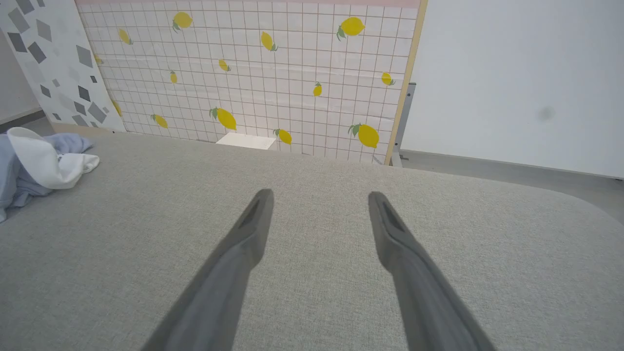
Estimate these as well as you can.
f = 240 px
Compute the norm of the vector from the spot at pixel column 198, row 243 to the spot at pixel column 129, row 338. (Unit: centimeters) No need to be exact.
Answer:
10 centimeters
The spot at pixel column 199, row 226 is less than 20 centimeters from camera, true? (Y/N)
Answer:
N
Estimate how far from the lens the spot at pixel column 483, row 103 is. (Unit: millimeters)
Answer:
855 millimeters
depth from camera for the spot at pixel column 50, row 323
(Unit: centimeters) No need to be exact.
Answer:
18 centimeters
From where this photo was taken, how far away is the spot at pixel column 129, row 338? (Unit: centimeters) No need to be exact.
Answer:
18 centimeters
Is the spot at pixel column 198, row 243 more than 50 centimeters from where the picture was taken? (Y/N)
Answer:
N
